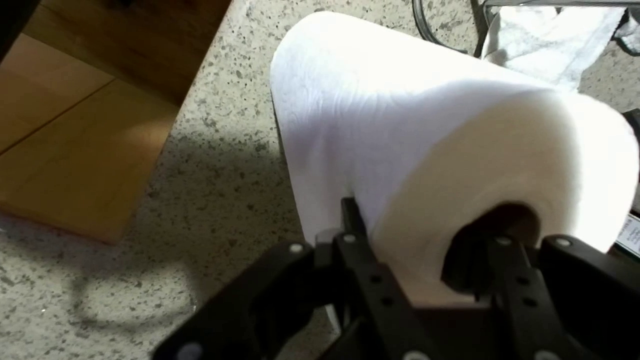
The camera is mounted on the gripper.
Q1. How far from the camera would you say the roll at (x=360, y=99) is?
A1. Estimated at 15.5 cm.

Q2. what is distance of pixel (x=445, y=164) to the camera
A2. About 11.7 cm from the camera.

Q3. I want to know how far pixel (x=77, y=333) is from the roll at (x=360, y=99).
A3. They're about 49.8 cm apart.

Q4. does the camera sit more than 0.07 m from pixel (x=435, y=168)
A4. Yep

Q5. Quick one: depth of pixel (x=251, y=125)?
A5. I'd estimate 40.1 cm.

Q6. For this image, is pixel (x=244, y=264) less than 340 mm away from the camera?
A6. Nope

